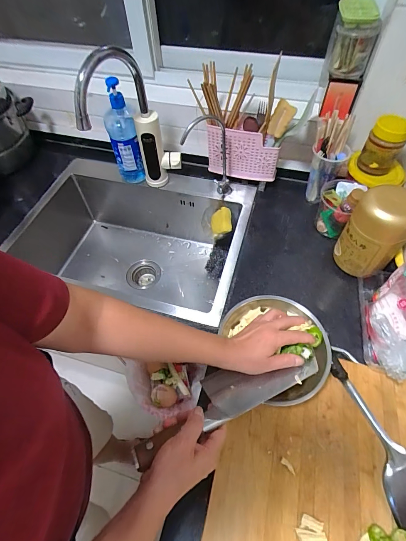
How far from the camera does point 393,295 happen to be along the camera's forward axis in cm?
52.3

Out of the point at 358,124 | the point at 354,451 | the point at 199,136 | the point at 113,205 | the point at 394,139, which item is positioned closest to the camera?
the point at 354,451

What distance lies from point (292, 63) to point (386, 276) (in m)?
0.564

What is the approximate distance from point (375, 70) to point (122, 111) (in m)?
0.569

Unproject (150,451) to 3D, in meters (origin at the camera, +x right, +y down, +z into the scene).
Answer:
(-0.065, 0.221, 0.368)

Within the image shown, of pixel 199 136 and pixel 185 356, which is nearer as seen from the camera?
pixel 185 356

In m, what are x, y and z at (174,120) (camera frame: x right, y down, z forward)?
(-0.083, -0.430, 0.843)

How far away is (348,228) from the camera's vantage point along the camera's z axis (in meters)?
0.595

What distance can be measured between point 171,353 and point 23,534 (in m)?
0.236

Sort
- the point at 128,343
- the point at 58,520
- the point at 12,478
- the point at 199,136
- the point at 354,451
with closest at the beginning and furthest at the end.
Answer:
the point at 12,478, the point at 58,520, the point at 128,343, the point at 354,451, the point at 199,136

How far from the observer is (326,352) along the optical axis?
0.508 m

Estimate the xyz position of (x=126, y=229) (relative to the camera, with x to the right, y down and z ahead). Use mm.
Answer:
(-259, -141, 1006)

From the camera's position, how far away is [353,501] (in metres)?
0.438

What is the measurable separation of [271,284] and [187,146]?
474mm

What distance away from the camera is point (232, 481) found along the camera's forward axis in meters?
0.456

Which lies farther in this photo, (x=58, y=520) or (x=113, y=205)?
(x=113, y=205)

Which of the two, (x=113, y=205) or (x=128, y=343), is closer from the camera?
(x=128, y=343)

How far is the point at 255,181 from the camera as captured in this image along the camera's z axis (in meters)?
0.801

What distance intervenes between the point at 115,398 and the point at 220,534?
3.021 ft

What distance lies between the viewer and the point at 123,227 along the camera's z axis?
101.3 cm

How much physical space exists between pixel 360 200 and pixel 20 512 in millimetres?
666

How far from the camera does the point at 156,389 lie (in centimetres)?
61.5

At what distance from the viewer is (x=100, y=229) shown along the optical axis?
102.8 cm
